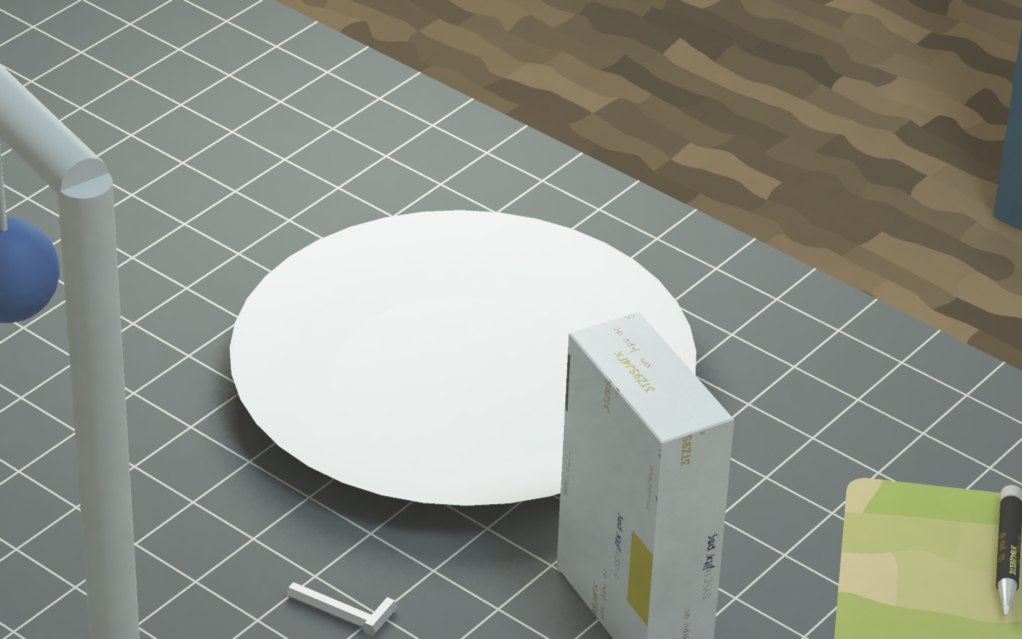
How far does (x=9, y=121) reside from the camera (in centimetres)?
122.8

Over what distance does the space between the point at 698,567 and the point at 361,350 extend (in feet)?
0.960

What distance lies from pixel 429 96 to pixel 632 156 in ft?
3.765

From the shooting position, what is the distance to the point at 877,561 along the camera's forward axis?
1.642 meters

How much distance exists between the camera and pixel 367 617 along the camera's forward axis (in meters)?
1.590

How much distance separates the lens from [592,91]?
317.6 centimetres

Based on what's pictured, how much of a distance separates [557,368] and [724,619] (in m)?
0.205

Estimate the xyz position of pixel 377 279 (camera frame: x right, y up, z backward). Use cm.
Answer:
(-7.4, 2.2, -179.6)

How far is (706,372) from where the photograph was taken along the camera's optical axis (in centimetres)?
175.8

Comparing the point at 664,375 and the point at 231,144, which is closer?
the point at 664,375

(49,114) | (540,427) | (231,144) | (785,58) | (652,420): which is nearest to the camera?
(49,114)

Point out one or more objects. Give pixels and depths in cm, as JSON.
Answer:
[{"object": "plate", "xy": [435, 351], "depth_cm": 175.9}, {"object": "box", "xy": [642, 484], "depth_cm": 151.0}]

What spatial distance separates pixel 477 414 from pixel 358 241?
14.4cm

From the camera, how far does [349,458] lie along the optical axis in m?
1.673

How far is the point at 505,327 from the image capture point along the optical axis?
1.776 meters

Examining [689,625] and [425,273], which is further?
[425,273]

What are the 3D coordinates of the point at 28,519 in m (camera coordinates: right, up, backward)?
(-0.246, -0.102, -1.650)

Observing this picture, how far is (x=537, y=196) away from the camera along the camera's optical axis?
187.9 centimetres
